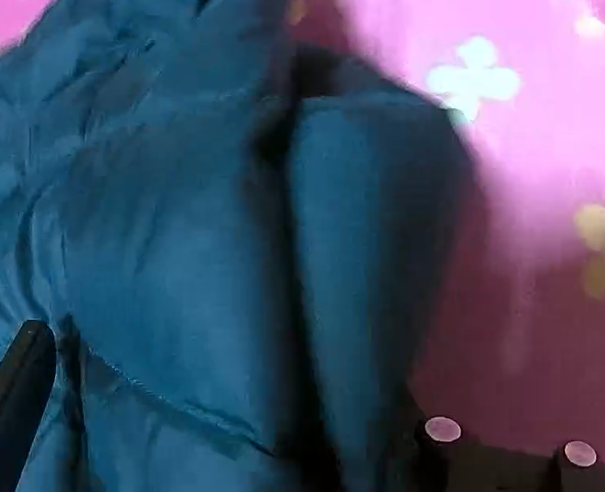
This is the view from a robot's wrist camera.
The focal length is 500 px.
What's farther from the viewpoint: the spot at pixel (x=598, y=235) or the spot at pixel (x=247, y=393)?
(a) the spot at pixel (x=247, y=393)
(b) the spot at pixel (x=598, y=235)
b
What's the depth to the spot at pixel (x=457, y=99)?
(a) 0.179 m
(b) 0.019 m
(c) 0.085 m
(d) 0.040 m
a
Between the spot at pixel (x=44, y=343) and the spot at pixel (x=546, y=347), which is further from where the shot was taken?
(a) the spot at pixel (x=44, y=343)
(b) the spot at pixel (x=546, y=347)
b
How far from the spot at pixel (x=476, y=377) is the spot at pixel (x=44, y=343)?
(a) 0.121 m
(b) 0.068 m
a
